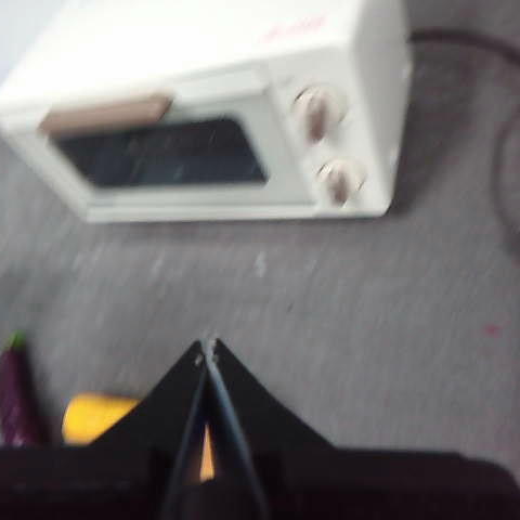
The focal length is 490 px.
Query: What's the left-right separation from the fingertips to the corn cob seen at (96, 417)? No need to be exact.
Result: Left by 96mm
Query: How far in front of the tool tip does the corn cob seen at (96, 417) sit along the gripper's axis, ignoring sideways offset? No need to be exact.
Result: 231mm
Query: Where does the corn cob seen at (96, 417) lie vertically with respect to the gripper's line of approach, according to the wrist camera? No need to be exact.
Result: Down by 210mm
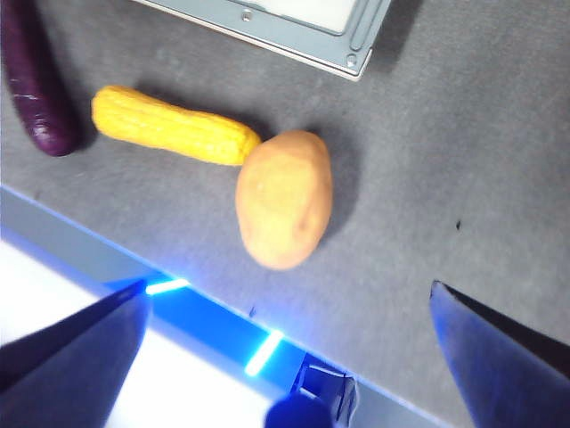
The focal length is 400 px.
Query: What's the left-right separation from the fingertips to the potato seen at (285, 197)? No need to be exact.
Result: Left by 4mm
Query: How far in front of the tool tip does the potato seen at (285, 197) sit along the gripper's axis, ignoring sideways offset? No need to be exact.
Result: 112mm
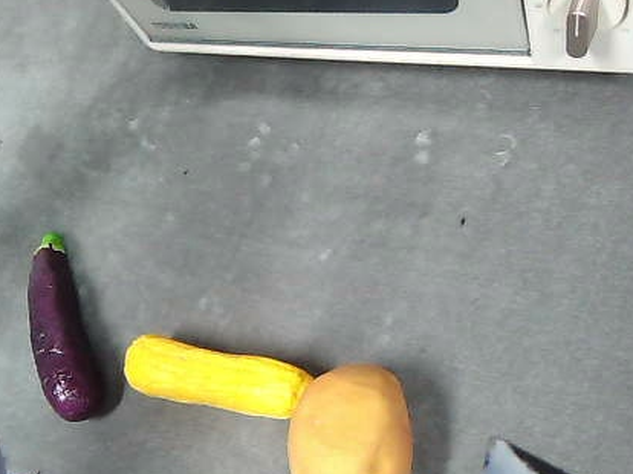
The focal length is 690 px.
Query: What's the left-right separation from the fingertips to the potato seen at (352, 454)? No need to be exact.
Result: Right by 51mm
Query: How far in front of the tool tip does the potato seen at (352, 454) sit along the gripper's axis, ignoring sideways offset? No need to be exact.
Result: 171mm
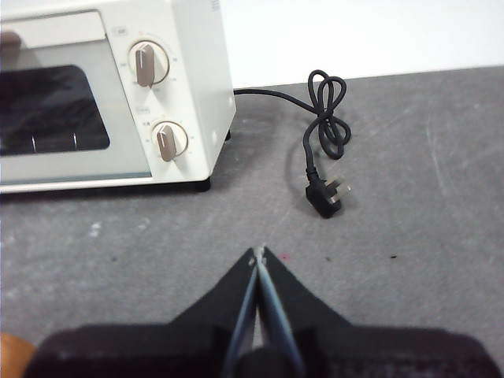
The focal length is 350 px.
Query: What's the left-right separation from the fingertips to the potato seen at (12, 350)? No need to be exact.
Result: Left by 139mm
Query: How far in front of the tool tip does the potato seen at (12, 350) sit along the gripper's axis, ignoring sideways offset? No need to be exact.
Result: 38mm
